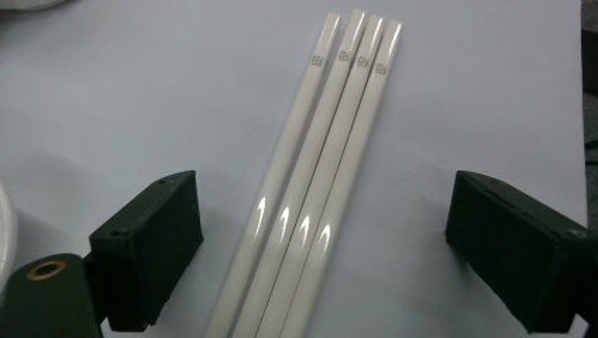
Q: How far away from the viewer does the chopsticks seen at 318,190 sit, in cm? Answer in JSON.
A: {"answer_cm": 10.2}
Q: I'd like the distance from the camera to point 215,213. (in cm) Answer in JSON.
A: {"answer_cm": 10.5}
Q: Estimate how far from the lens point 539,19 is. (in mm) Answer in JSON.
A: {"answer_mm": 149}
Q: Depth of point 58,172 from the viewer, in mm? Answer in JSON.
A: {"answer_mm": 111}
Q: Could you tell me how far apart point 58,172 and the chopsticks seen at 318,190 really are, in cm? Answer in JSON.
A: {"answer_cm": 9.5}
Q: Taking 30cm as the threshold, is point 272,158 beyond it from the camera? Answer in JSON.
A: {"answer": false}
